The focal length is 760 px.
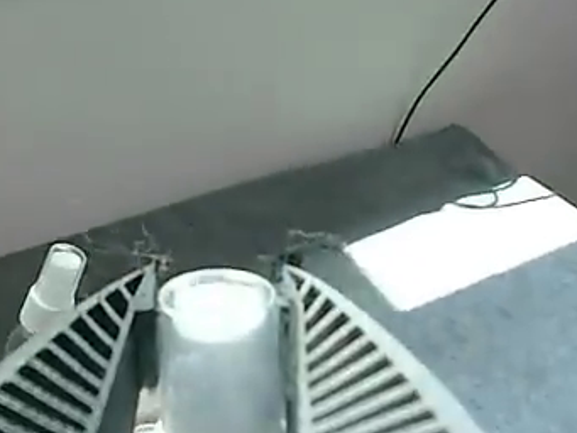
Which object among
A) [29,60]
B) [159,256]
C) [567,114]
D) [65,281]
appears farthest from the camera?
[567,114]

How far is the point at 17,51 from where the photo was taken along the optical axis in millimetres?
447

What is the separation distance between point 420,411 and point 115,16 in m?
0.431

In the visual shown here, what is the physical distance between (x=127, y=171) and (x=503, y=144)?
1.590 ft

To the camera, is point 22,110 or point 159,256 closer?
point 22,110

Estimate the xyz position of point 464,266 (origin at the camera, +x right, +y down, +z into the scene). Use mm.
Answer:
(136, 38, 621)

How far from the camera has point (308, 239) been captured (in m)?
0.613

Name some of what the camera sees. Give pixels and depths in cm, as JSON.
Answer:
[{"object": "pale wall", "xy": [164, 56], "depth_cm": 52.2}]

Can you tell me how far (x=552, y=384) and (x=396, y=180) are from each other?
0.231 meters

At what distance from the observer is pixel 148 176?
22.84 inches

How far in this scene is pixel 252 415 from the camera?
4.52 inches

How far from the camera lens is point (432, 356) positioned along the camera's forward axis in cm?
53.6

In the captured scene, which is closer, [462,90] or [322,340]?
[322,340]

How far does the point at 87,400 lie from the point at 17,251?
0.474 metres

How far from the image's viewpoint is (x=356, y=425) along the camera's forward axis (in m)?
0.091

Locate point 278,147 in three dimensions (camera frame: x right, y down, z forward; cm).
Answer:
(-0.9, -5.9, 65.8)

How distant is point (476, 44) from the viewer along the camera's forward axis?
0.742 m

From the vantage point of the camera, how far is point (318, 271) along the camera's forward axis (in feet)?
1.915
